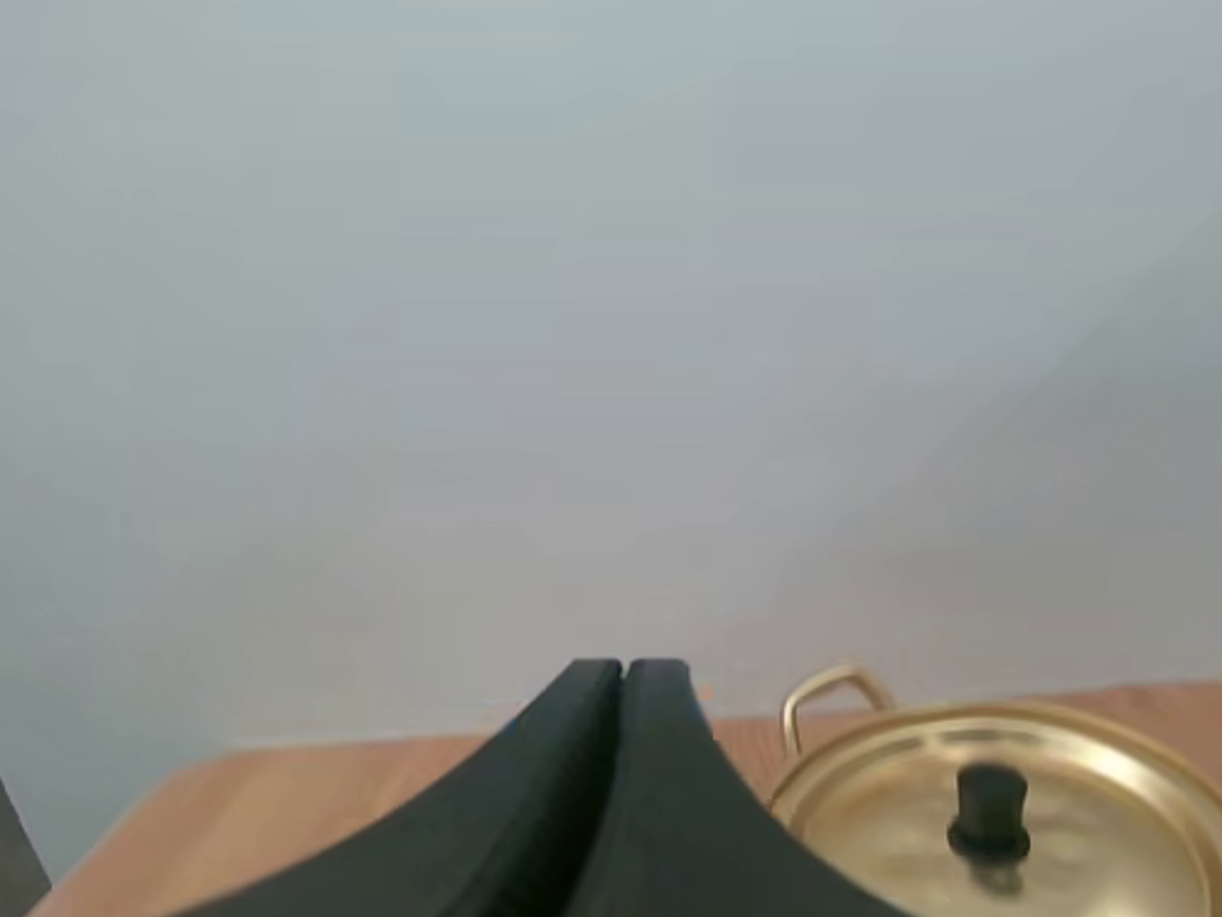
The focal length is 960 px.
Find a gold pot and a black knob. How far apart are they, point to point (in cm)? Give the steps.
Gold pot: at (1087, 871), depth ≈ 31.0 cm
Black knob: at (989, 832), depth ≈ 31.3 cm
Gap in the image plane ≈ 3.4 cm
Depth gap = 31.3 − 31.0 = 0.3 cm
Distance = √(gap in the image plane² + depth gap²) = √(3.4² + 0.3²) = 3.4 cm
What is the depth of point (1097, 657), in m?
0.53
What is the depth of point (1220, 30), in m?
0.42
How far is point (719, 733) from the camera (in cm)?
53.1
